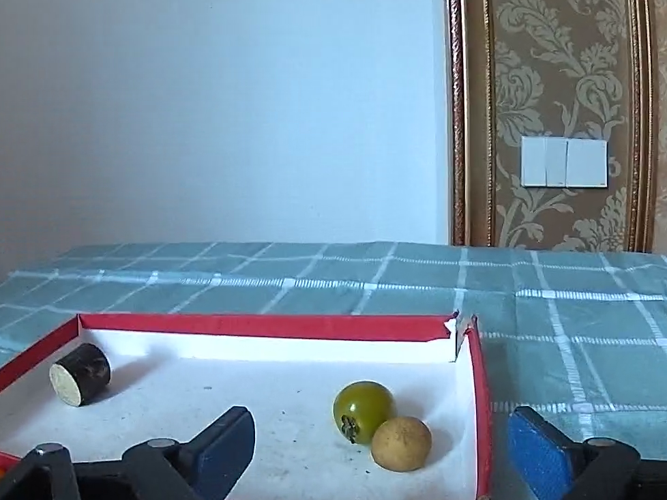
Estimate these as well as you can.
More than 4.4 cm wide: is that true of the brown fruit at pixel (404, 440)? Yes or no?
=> No
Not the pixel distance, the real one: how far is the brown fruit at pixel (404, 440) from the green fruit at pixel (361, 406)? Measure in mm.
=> ~31 mm
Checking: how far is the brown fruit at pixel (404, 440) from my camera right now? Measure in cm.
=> ~24 cm
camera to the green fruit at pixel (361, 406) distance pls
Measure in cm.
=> ~26 cm
